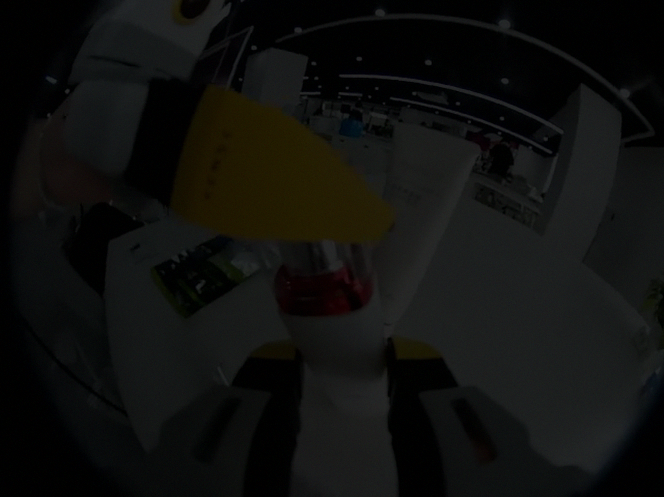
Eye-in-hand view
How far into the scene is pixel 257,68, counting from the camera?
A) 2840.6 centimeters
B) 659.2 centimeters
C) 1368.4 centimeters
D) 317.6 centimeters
D)
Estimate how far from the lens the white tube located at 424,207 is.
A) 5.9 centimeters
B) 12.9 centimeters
B)
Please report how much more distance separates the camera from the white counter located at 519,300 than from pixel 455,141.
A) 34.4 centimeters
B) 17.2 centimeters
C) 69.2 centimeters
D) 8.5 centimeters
B)
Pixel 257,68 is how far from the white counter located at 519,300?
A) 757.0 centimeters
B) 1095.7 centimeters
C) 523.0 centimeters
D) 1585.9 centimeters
C)
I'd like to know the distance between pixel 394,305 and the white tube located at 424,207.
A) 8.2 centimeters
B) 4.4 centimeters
A)
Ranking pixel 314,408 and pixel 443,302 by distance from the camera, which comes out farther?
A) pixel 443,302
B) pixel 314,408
A)
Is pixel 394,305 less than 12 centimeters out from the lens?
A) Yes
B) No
B)
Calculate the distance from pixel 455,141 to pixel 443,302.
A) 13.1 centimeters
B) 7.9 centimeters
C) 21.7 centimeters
C)
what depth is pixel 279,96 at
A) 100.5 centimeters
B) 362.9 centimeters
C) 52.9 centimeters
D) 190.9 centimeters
B)
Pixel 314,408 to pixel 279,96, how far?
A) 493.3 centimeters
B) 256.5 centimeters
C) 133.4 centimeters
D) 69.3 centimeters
A)
